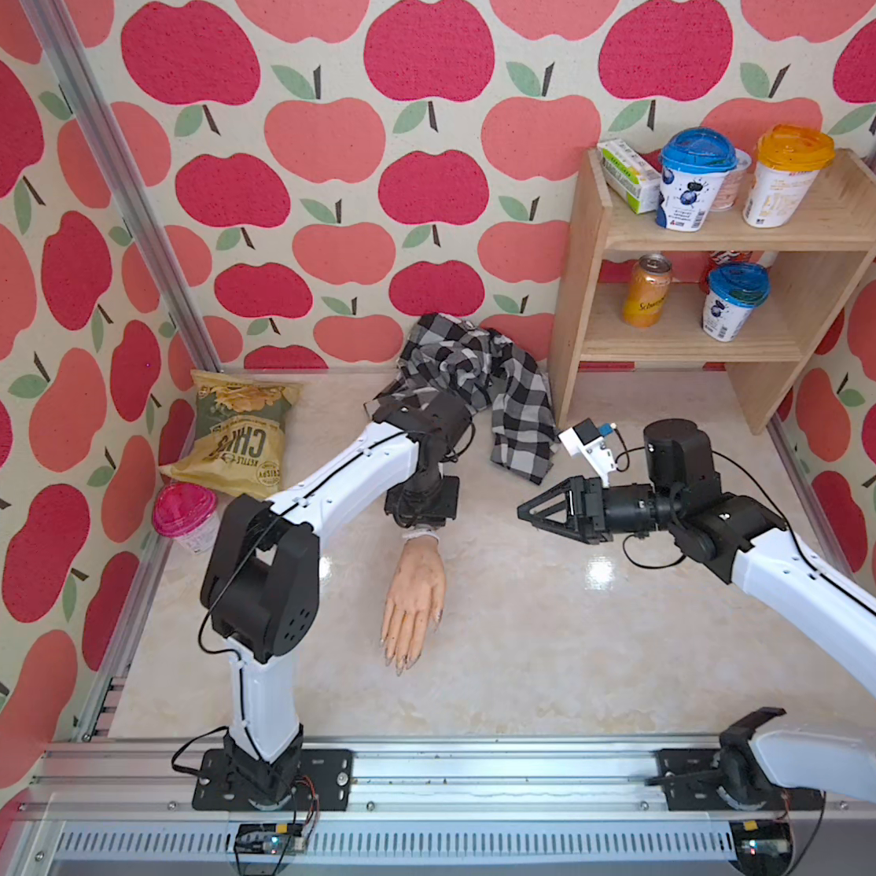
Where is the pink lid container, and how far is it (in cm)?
(178, 507), 90.7 cm
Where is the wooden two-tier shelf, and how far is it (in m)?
(627, 288), 0.966 m
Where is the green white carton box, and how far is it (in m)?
(631, 177), 0.834 m
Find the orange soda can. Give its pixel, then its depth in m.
(649, 285), 0.931 m
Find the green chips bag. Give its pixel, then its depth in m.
(238, 444), 1.016 m
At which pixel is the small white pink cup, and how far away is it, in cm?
(726, 201), 84.0 cm
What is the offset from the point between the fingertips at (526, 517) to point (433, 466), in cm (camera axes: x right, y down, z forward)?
-11.6, -6.6, -3.4
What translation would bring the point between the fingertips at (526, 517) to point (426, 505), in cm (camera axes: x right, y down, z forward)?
-12.9, -0.7, 6.0
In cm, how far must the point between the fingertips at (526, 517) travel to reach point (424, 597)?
19.1
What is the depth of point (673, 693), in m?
0.83
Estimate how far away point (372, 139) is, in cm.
90.5
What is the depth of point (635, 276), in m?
0.94
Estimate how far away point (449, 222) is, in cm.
102.1
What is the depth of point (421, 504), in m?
0.78
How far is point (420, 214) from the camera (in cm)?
100.6
